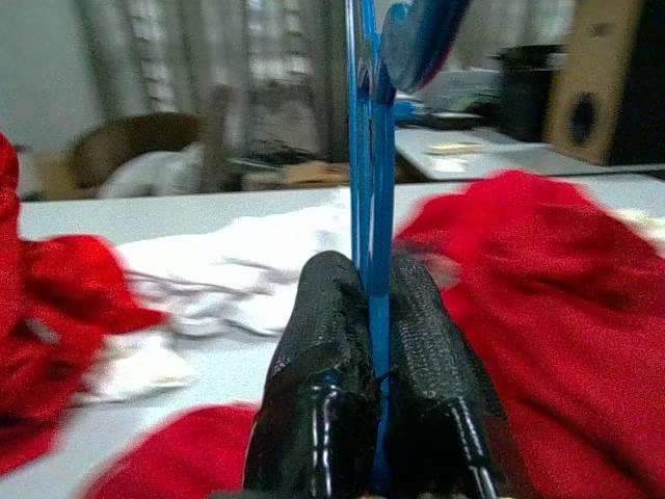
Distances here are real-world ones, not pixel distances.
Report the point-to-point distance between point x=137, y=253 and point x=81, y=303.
roughly 2.5 inches
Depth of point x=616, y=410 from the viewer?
roughly 6.0 inches
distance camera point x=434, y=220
roughly 12.0 inches
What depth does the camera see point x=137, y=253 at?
roughly 13.9 inches
